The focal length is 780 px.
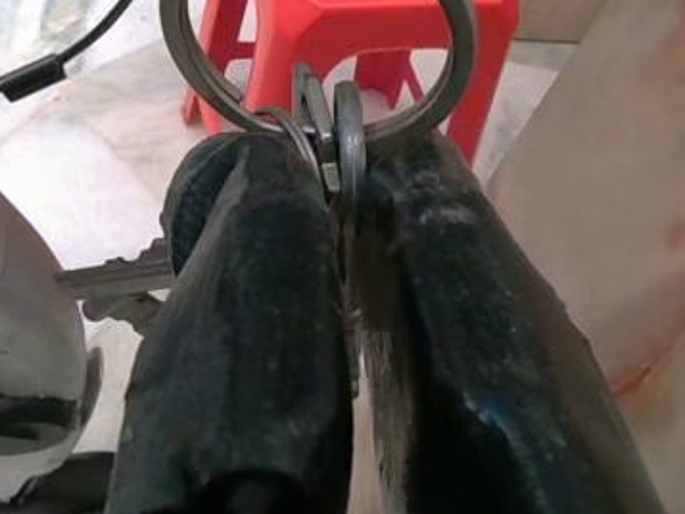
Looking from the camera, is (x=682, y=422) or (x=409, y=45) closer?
(x=682, y=422)

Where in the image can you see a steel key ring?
(321,2)

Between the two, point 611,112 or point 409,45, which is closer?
point 611,112

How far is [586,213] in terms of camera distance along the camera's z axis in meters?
0.313

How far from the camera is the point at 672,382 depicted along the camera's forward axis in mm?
263

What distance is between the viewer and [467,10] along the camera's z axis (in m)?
0.078

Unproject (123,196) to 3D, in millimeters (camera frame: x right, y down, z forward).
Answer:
(-285, -80, 981)

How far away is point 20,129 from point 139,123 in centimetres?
15.9

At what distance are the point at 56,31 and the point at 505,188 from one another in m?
1.005

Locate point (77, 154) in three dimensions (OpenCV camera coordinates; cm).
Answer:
(-35.6, -13.9, 100.5)

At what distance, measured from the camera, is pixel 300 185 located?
75 mm

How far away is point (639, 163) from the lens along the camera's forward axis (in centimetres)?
28.2

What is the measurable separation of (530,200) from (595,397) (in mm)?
303

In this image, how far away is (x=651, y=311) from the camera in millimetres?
273

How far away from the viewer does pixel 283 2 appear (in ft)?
2.236

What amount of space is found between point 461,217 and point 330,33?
0.654 metres

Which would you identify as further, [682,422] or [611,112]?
[611,112]

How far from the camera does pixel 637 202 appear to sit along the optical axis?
0.282 meters
